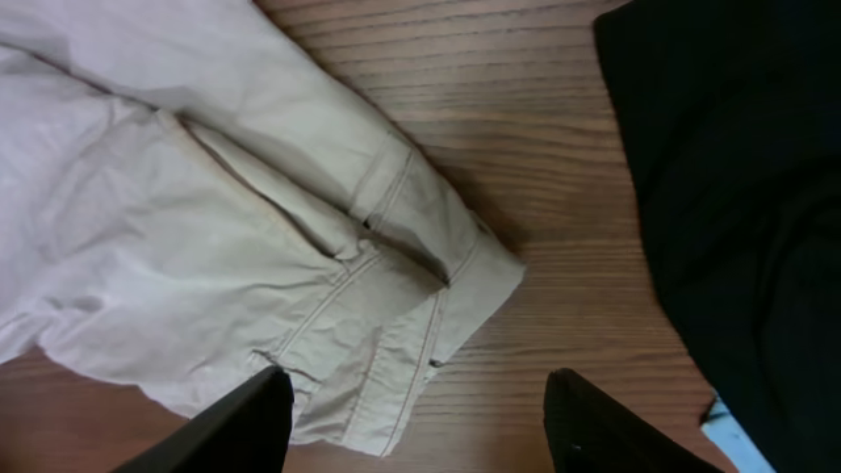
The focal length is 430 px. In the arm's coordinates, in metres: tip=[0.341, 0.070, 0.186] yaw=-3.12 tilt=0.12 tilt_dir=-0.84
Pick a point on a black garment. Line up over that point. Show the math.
Black garment: at (723, 66)
Going straight down, the gripper lands at: (441, 193)
Gap right in the image ≈ 0.150 m
Gap up in the image ≈ 0.075 m
Image right, in the arm's axes = (cos(yaw), sin(yaw)) = (cos(-3.12), sin(-3.12)) = (-1.000, -0.022)
Image up, in the arm's axes = (-sin(yaw), cos(yaw)) = (0.022, -1.000)
Move = gap right · image right + gap up · image up = 0.150 · (-1.000, -0.022) + 0.075 · (0.022, -1.000) = (-0.148, -0.078) m
New position = tip + move = (0.341, 0.070) + (-0.148, -0.078) = (0.193, -0.008) m
Length of the move = √((-0.148)² + (-0.078)²) = 0.167 m
Lined up to begin with (within 0.02 m)? 0.167 ≥ 0.02, so no
